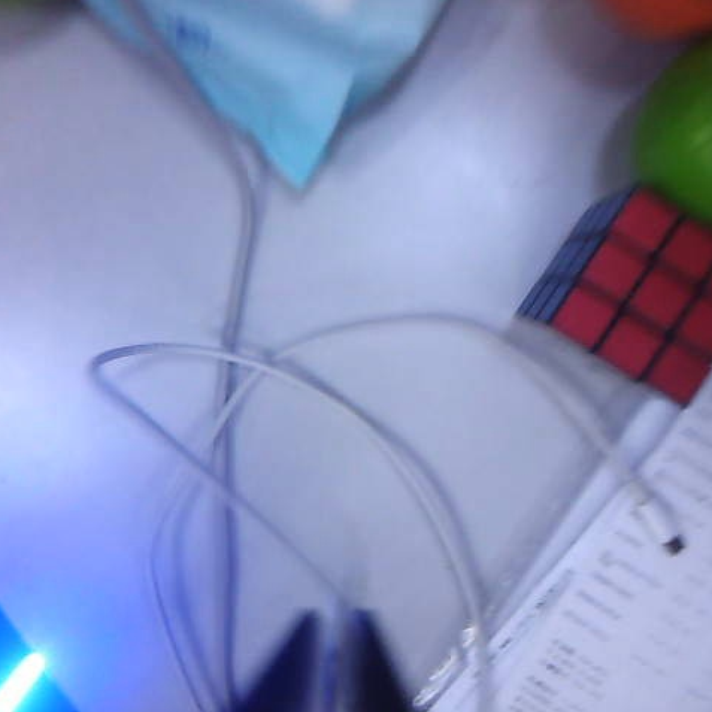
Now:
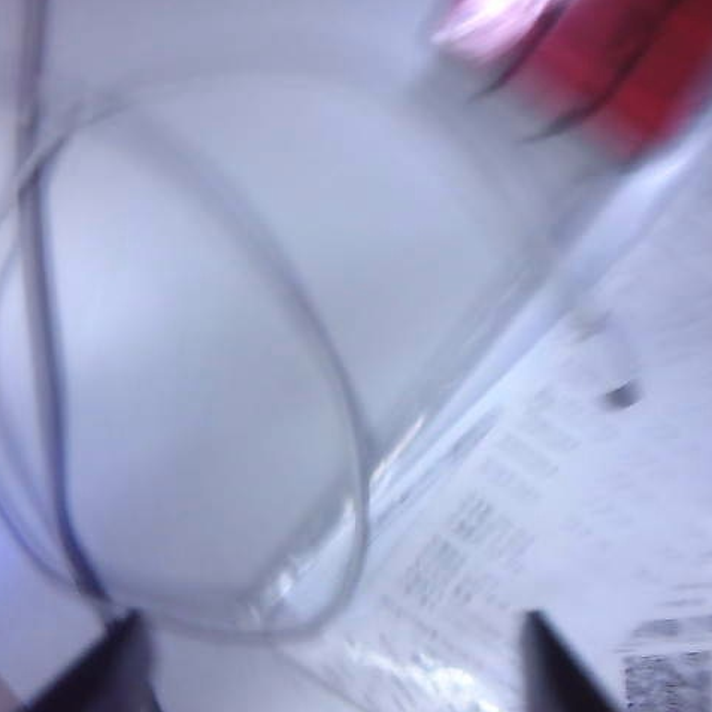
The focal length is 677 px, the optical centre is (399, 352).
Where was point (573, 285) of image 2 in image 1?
[619, 474]
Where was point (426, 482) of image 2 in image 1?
[521, 631]
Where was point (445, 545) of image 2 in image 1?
[538, 684]
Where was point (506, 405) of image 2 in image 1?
[578, 566]
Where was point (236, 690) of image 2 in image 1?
out of view
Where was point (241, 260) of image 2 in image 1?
[374, 467]
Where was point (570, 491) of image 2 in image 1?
[632, 631]
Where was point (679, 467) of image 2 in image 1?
[710, 606]
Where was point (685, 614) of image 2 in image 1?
out of view
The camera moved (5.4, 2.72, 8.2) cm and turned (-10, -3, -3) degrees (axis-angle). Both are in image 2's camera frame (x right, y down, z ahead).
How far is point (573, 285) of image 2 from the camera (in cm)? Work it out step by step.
In image 1: (619, 474)
Lens distortion: small
Without the rotation = (619, 474) rotated by (10, 3, 3) degrees = (651, 368)
Parallax in y = 368 - 285 = 83 px
Pixels from centre = 368 - 352 = 16 px
Depth = (focal length * move down - pixels from centre * move ahead) / parallax = (677 * 2.72 - 16 * 8.2) / 83 = (1841.44 - 131.2) / 83 = 1710.24 / 83 = 20.6 cm
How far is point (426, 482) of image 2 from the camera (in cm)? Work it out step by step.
In image 1: (521, 631)
Lens distortion: small
Without the rotation = (521, 631) rotated by (10, 3, 3) degrees = (539, 509)
Parallax in x = 539 - 426 = 113 px
Pixels from centre = 539 - 399 = 140 px
Depth = (focal length * move right - pixels from centre * move ahead) / parallax = (677 * 5.4 - 140 * 8.2) / 113 = (3655.8 - 1148) / 113 = 2507.8 / 113 = 22.2 cm
